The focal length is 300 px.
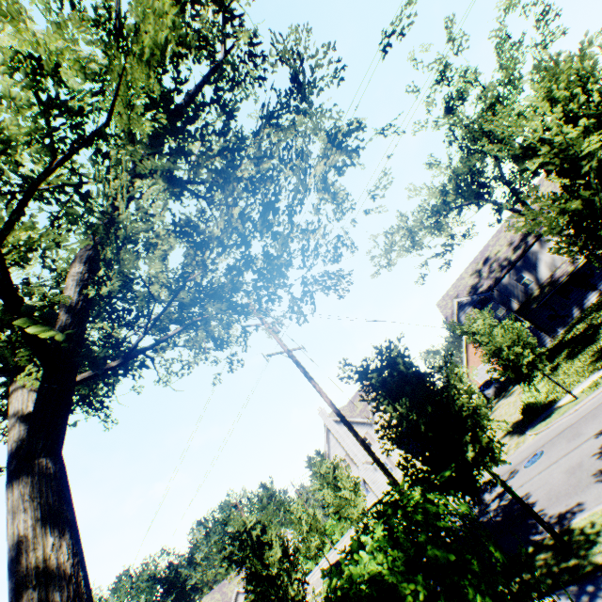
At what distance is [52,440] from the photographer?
2953 mm

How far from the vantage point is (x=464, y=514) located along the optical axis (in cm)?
488

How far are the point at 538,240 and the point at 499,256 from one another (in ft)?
13.1

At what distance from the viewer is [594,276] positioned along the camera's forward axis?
26.2 m

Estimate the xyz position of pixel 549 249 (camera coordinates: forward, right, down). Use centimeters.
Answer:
(657, 543, -112)

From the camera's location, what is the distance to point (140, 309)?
25.4 ft

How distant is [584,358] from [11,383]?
84.1 feet

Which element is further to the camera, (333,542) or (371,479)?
(333,542)

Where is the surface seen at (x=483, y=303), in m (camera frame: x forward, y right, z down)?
(30.94, 18.71, 0.24)

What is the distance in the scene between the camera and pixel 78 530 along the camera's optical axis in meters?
2.64

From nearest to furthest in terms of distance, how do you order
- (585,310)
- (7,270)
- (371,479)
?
(7,270), (585,310), (371,479)

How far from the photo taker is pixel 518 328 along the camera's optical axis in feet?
50.0

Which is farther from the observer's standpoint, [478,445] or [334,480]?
[334,480]

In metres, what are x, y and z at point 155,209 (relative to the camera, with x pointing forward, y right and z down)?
(3.58, -1.73, -1.09)

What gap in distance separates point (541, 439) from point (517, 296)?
20.0m

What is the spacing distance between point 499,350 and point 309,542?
873 inches

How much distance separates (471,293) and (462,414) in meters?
29.6

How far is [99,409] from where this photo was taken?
903 centimetres

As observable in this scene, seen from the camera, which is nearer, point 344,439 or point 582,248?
point 582,248

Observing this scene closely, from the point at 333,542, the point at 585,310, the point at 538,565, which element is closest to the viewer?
the point at 538,565

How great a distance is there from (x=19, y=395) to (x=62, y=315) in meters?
1.31

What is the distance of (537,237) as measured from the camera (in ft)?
93.7

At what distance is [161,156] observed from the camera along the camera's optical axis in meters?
2.78
